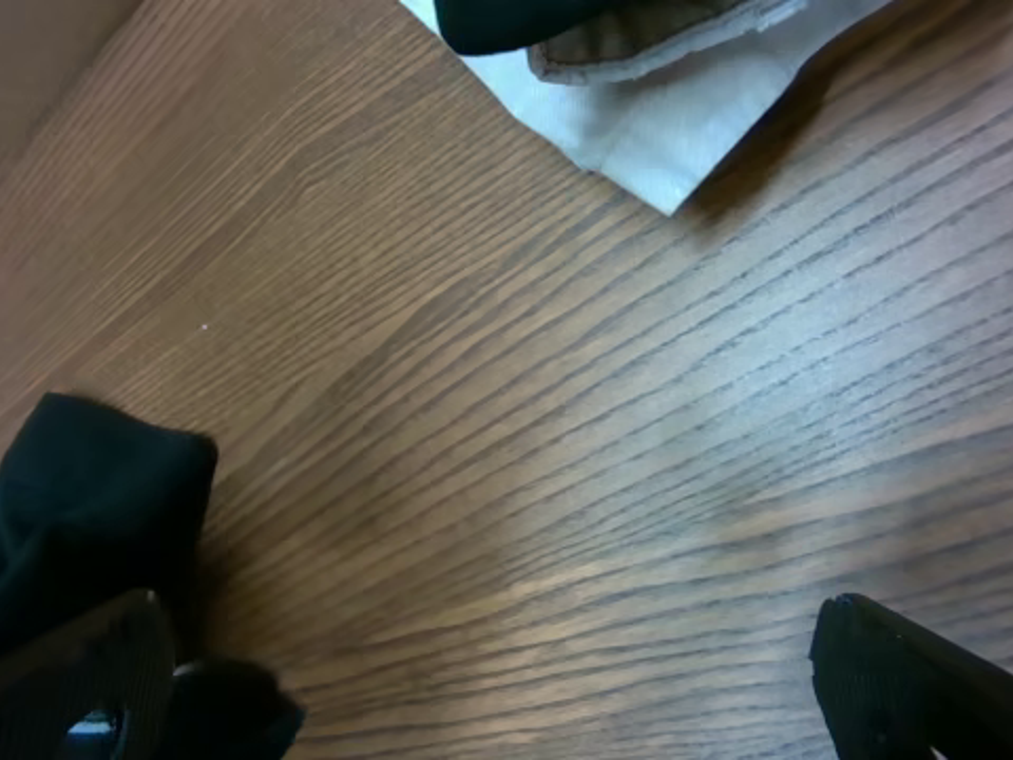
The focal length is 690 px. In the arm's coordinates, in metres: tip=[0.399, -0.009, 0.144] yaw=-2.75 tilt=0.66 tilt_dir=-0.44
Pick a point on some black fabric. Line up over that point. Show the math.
Black fabric: pixel (140, 465)
Where the gripper would land: (703, 499)
Offset right in the picture: about -0.282 m
Offset up in the picture: about -0.002 m
Picture right, in the arm's axes = (cos(yaw), sin(yaw)) = (cos(-2.75), sin(-2.75)) = (-0.924, -0.382)
Picture up, in the arm's axes = (-sin(yaw), cos(yaw)) = (0.382, -0.924)
Move = offset right * picture right + offset up * picture up = -0.282 * (-0.924, -0.382) + (-0.002) * (0.382, -0.924) = (0.260, 0.110) m
Target = tip + move = (0.399, -0.009) + (0.260, 0.110) = (0.659, 0.101) m
Distance to move = sqrt(0.260^2 + 0.110^2) = 0.282 m
Lined up before the move (within 0.02 m)? 0.282 >= 0.02, so no
